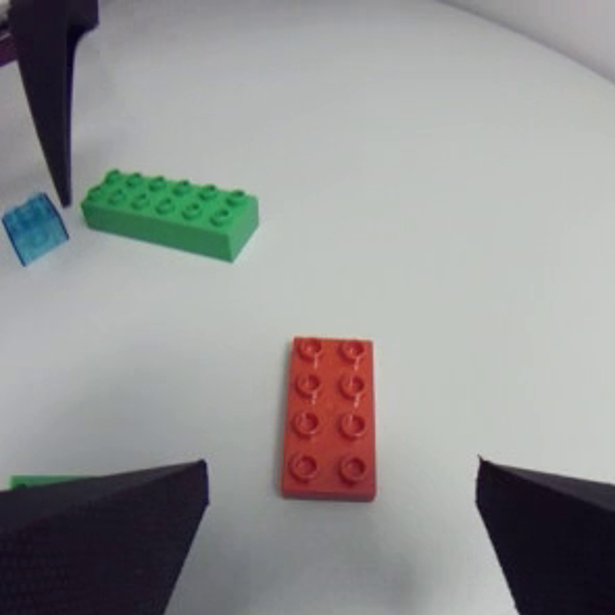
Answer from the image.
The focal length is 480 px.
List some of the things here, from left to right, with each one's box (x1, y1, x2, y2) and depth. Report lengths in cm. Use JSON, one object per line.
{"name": "translucent blue toy brick", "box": [2, 194, 69, 267], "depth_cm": 20.5}
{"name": "green toy brick", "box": [81, 169, 259, 263], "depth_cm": 20.7}
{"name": "red toy brick", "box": [281, 338, 375, 500], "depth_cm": 16.5}

